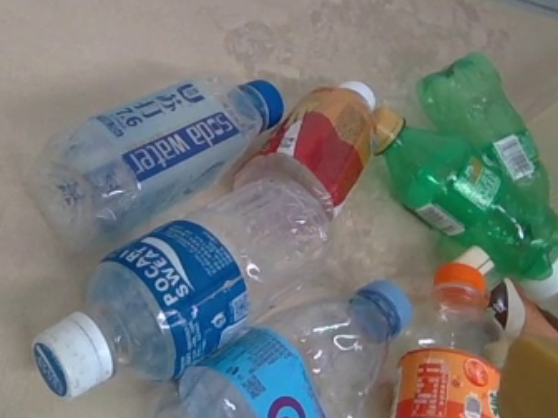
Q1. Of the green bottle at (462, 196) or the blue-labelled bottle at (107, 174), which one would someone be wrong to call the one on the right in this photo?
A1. The blue-labelled bottle.

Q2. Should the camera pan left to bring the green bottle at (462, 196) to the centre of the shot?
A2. No.

